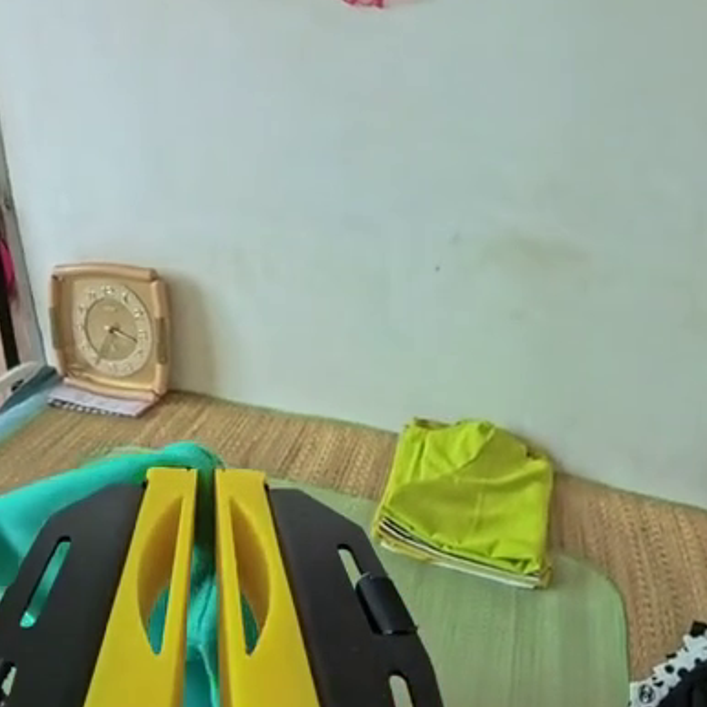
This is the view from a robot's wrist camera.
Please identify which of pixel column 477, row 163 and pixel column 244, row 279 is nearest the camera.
pixel column 477, row 163
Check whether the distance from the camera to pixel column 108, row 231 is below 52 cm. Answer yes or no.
no
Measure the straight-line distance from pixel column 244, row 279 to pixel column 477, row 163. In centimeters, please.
54.8 cm
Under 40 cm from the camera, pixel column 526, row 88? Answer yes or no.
no
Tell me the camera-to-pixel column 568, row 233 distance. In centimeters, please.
96.6 cm
